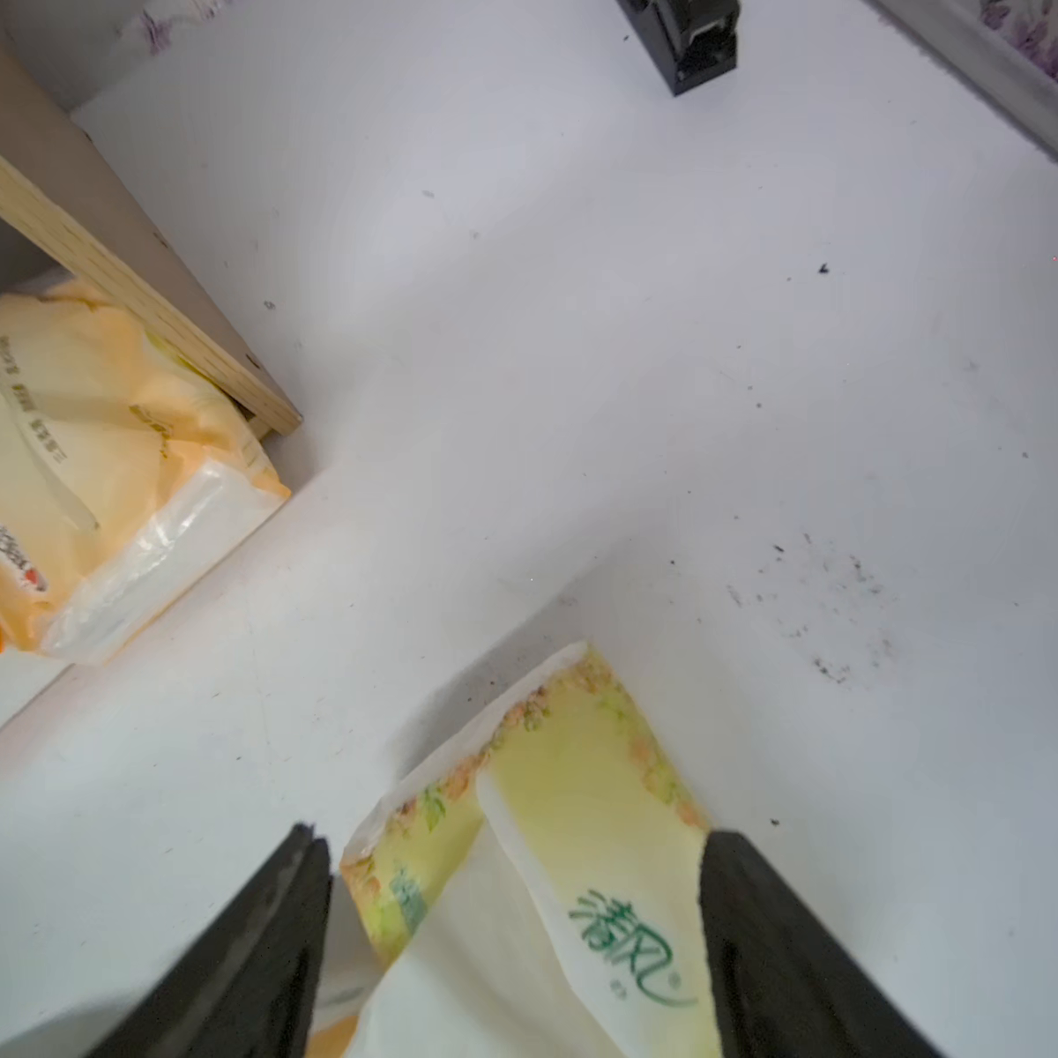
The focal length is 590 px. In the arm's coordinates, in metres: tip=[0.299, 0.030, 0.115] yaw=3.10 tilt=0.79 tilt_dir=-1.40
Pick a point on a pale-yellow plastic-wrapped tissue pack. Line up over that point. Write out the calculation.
Pale-yellow plastic-wrapped tissue pack: at (94, 468)
Where the gripper would land: (551, 815)
Offset right in the image ≈ -0.150 m
Offset up in the image ≈ 0.096 m
Image right, in the arm's axes = (cos(yaw), sin(yaw)) = (cos(3.10), sin(3.10)) = (-0.999, 0.042)
Image up, in the arm's axes = (-sin(yaw), cos(yaw)) = (-0.042, -0.999)
Move = offset right × image right + offset up × image up = -0.150 × (-0.999, 0.042) + 0.096 × (-0.042, -0.999) = (0.146, -0.102) m
Target = tip + move = (0.299, 0.030) + (0.146, -0.102) = (0.445, -0.072) m
Length of the move = √(0.146² + (-0.102)²) = 0.178 m
Lined up before the move (within 0.02 m)? 0.178 ≥ 0.02, so no
